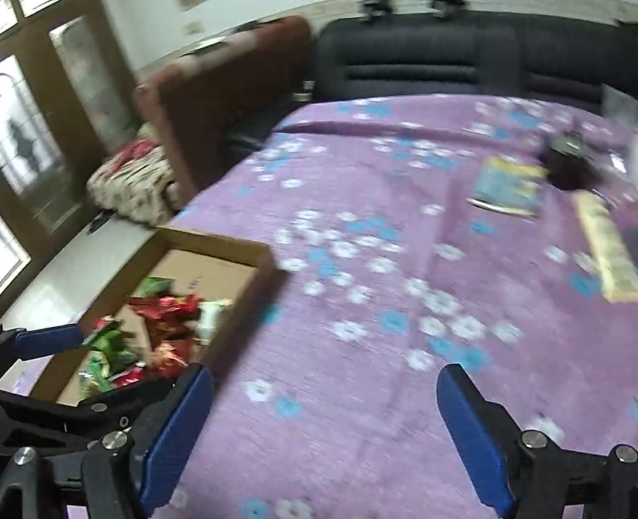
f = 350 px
**The point at (94, 343): more than 17 inches from the lens or not? Answer yes or no.**
No

**What is the distance between the camera and the point at (163, 43)? No need to be exact. Spell it out.**
Ninety-one inches

**What's the depth to the point at (397, 237)? No need to be exact. Spell it out.**
Fifteen inches

**Is the point at (227, 514) located more distant from the camera compared to the point at (55, 87)? Answer yes or no.**
No

**Estimate the distance between the camera and the point at (569, 380). No need to be exact. Spell it out.**
Eight inches

